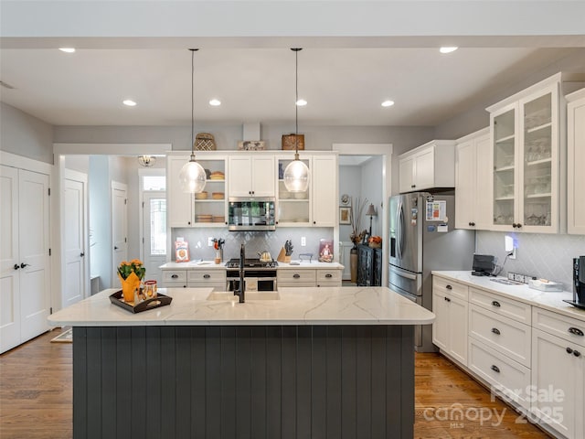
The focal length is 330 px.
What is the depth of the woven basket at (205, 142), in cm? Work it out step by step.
Edges: (194, 143), (216, 143)
Physical size ≈ 30.5 cm
Size in the image = 216 - 194 = 22 px
Distance from the camera = focal length · physical size / size in the image = 330 · 30.5 / 22 = 457.5 cm
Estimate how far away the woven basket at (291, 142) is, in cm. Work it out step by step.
Edges: (281, 141), (304, 141)
Physical size ≈ 32.7 cm
Size in the image = 304 - 281 = 23 px
Distance from the camera = focal length · physical size / size in the image = 330 · 32.7 / 23 = 469.2 cm
